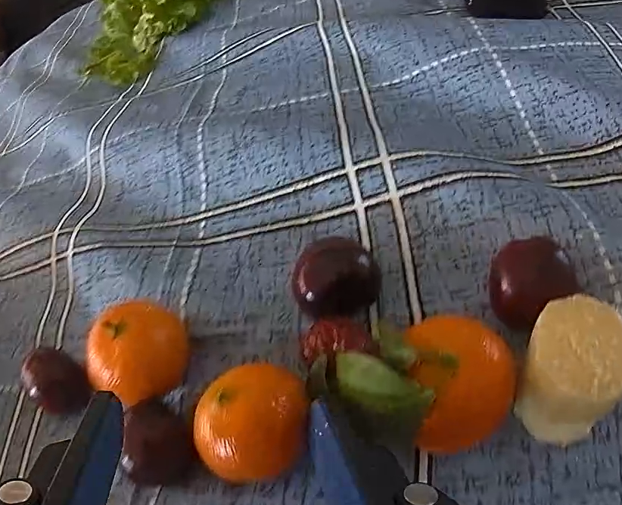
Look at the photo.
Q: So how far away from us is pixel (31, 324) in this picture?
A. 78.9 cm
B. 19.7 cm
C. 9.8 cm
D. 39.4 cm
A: B
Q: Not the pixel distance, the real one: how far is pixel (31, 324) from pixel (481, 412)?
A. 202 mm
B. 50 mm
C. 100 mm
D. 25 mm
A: A
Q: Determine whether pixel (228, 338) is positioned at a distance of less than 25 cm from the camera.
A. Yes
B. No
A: A
